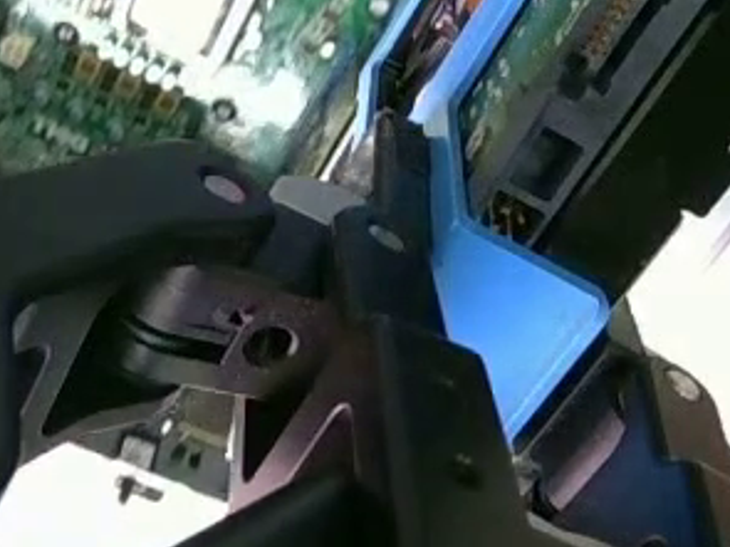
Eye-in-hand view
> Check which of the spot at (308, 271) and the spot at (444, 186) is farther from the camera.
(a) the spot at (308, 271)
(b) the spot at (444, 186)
b
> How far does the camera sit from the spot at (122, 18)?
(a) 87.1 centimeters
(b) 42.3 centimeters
b
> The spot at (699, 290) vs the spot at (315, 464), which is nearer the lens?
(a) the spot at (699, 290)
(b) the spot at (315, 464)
b
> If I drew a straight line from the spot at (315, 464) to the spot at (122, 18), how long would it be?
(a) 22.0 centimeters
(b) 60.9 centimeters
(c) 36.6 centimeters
c
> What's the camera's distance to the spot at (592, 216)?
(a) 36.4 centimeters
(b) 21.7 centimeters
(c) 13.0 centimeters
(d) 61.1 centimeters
c
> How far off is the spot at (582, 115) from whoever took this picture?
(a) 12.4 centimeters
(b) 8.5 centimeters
a
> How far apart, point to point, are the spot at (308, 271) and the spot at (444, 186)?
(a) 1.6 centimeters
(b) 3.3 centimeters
b
